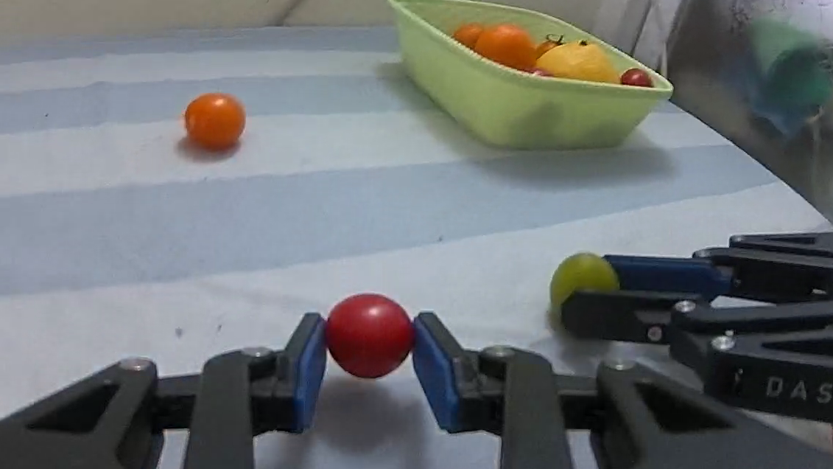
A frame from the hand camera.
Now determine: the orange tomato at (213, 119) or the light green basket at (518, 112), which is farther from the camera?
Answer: light green basket
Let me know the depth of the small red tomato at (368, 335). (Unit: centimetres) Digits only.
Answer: 14.3
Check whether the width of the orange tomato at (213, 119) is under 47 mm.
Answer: yes
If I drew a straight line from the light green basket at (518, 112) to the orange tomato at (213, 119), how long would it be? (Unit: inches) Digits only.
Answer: 6.7
